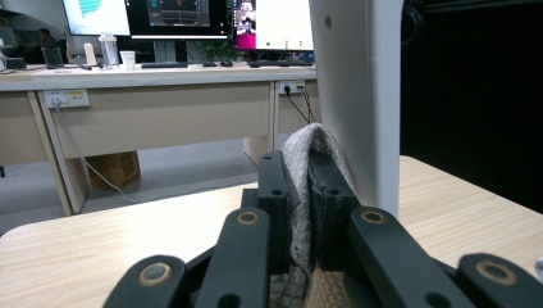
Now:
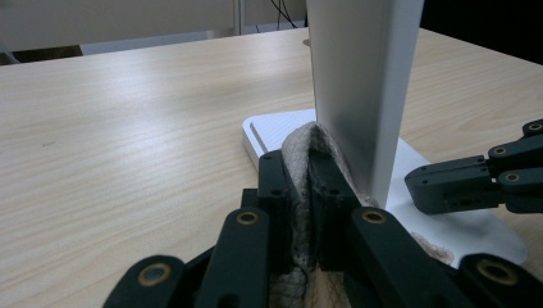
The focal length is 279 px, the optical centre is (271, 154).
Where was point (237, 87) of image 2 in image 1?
hidden
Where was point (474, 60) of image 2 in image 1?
[484, 208]
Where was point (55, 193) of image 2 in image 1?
out of view
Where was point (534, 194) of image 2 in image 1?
out of view
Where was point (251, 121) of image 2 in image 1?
hidden
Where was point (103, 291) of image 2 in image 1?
out of view
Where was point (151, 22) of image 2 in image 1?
[199, 131]
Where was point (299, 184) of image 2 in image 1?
moved
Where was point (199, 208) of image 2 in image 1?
out of view
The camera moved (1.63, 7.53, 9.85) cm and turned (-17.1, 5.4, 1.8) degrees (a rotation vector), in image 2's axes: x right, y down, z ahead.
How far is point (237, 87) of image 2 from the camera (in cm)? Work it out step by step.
In image 1: hidden, so can't triangulate
Estimated depth ≈ 31.8 cm
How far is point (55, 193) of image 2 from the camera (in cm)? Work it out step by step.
In image 1: out of view, so can't triangulate
Estimated depth ≈ 18.7 cm
